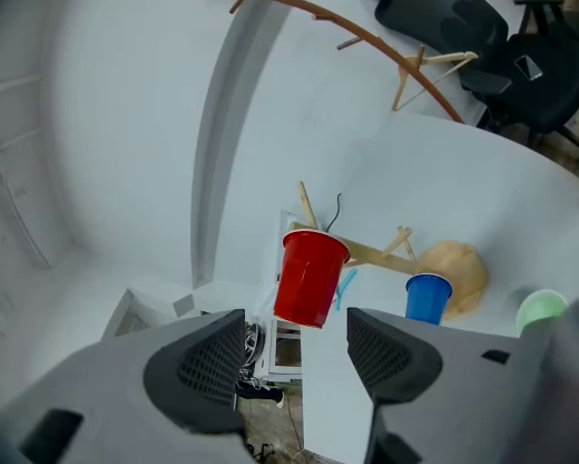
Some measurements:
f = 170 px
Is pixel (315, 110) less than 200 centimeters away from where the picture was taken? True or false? True.
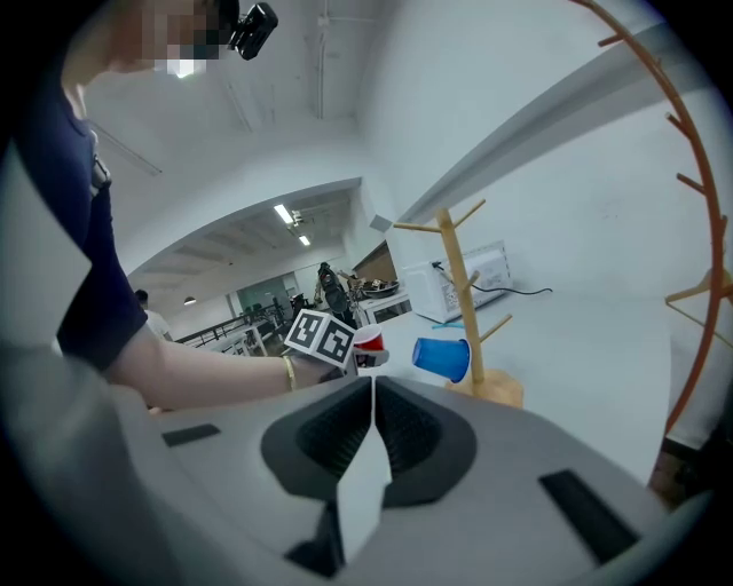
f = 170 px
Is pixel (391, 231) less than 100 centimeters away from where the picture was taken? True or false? False.
